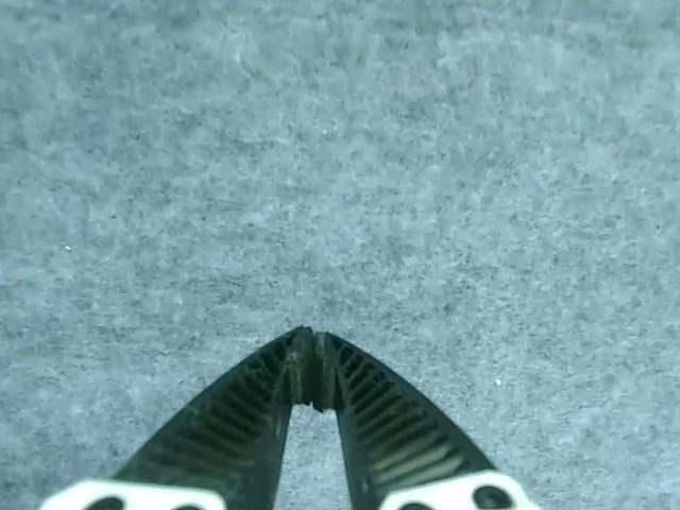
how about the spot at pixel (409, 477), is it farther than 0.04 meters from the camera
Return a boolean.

true

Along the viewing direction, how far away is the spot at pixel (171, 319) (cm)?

The spot at pixel (171, 319) sits 17.3 centimeters from the camera.

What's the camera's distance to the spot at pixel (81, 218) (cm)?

From where the picture was taken, the spot at pixel (81, 218) is about 16.3 centimeters away.

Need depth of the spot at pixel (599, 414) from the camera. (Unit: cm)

The camera is separated from the spot at pixel (599, 414) by 19.6 centimeters.

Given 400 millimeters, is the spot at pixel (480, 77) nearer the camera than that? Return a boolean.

true

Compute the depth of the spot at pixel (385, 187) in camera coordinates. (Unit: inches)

The spot at pixel (385, 187) lies at roughly 6.5 inches from the camera.

